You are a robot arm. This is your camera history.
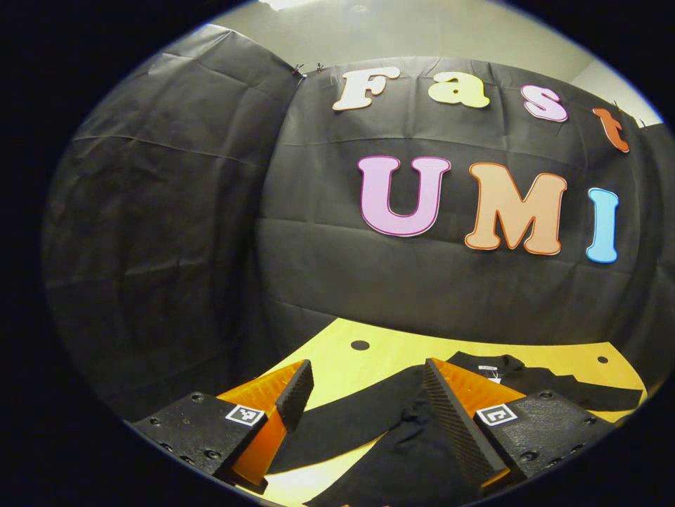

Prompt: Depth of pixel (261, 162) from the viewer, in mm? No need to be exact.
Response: 841 mm

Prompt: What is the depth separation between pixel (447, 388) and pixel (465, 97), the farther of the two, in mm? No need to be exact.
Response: 438 mm

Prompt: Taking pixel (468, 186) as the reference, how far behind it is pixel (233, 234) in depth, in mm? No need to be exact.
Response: 214 mm

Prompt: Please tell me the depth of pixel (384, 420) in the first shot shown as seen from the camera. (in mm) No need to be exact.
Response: 280 mm

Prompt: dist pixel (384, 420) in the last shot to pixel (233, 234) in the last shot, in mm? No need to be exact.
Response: 799 mm

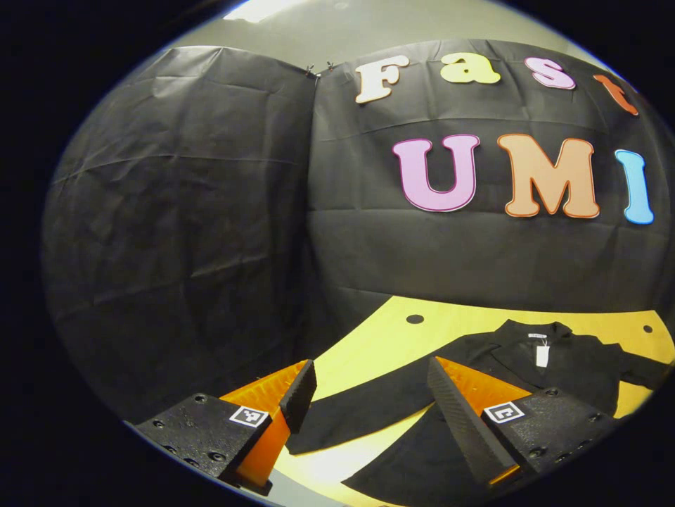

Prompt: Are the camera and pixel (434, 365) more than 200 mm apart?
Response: no

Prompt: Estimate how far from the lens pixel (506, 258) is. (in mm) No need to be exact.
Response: 546 mm

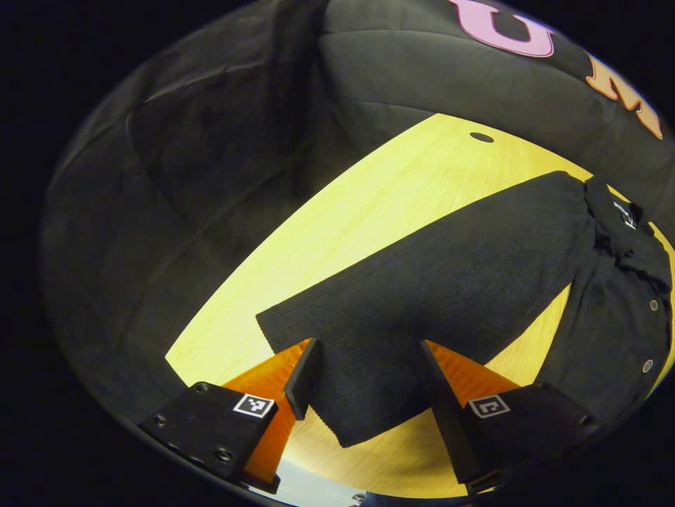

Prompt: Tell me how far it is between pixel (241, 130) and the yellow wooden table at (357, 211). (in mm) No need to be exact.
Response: 463 mm

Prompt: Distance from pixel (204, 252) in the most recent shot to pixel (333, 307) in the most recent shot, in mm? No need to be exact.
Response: 454 mm

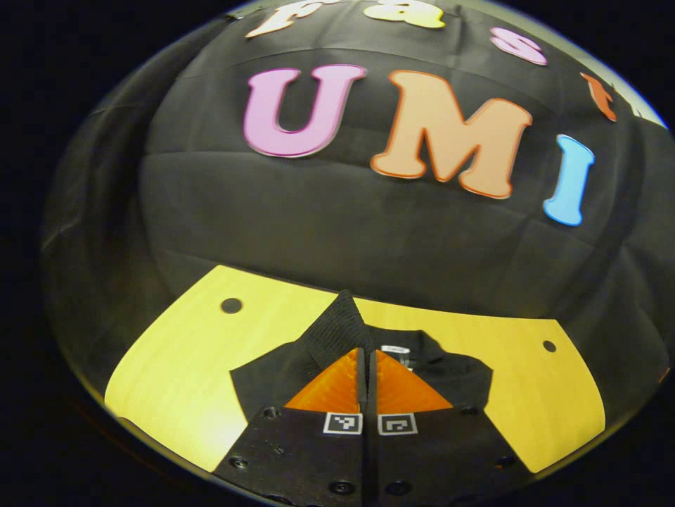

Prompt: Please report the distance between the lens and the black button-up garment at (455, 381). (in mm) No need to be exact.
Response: 283 mm

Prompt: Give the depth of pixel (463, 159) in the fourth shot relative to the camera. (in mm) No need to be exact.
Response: 380 mm

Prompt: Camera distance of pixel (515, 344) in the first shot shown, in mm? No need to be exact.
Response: 509 mm

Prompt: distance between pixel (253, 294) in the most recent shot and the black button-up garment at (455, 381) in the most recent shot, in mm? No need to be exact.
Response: 463 mm

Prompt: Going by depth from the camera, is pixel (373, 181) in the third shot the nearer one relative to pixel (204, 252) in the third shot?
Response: yes

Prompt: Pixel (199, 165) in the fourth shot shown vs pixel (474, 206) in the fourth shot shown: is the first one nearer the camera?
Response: no

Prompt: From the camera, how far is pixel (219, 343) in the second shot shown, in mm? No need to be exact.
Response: 623 mm

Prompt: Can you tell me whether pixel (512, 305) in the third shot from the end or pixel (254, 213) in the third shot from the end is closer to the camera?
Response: pixel (512, 305) in the third shot from the end

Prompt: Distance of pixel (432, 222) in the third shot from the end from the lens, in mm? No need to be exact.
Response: 687 mm

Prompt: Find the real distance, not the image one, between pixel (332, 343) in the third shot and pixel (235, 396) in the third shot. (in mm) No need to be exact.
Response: 83 mm

